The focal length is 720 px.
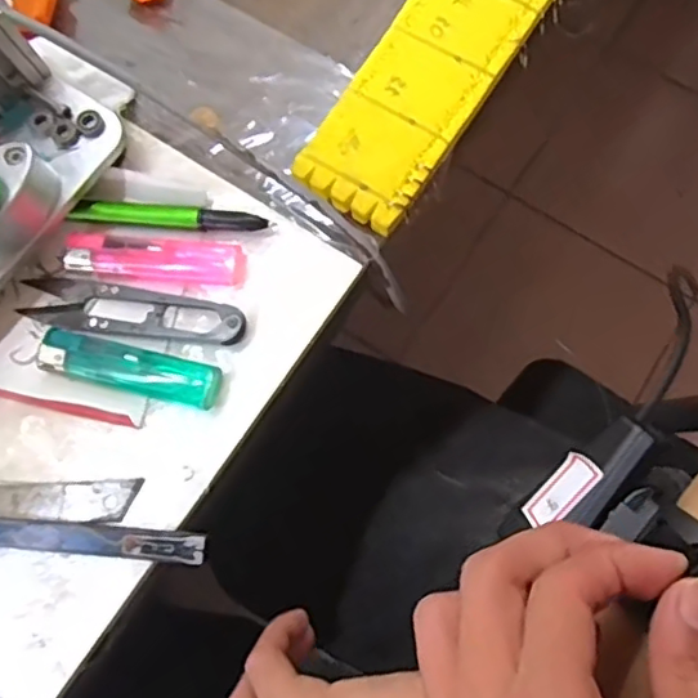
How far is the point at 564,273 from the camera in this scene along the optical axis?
1.048 metres

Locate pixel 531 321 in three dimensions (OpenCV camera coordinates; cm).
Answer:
(27.8, -4.3, 108.2)

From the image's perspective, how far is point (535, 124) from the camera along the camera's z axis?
3.393 ft

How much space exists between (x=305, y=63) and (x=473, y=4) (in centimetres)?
8.8

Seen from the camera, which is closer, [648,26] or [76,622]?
[76,622]

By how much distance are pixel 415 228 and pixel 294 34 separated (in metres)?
0.707

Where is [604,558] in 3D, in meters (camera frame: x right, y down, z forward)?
(0.071, 0.058, 0.200)

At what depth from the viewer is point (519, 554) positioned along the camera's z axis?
0.209 m

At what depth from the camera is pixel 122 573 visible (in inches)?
12.17

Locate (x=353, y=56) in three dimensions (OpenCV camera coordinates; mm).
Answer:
(2, -148, 357)

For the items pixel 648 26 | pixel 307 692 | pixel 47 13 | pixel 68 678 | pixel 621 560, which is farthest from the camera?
pixel 648 26

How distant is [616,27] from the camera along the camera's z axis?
1032 mm

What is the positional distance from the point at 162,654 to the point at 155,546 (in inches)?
7.02

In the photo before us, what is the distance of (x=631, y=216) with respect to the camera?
102.0 centimetres

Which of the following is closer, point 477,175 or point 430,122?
point 430,122

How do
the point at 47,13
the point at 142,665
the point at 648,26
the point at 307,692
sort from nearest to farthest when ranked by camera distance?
1. the point at 307,692
2. the point at 47,13
3. the point at 142,665
4. the point at 648,26

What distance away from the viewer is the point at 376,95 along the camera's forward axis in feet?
1.095

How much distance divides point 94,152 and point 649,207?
2.922ft

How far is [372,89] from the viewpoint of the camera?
0.334 metres

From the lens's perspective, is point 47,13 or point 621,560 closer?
point 621,560

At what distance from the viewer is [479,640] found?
19.1cm

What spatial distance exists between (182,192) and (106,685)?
0.846ft

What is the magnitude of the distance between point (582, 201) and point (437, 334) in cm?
29.2
